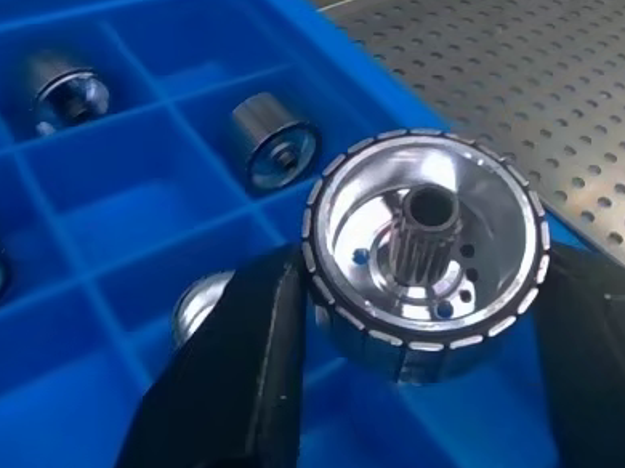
What's the metal roller at (428, 242)'s width, in inches?
=> 1.5 inches
What's the range from the camera to the metal roller at (428, 242), in inches?
=> 3.5 inches
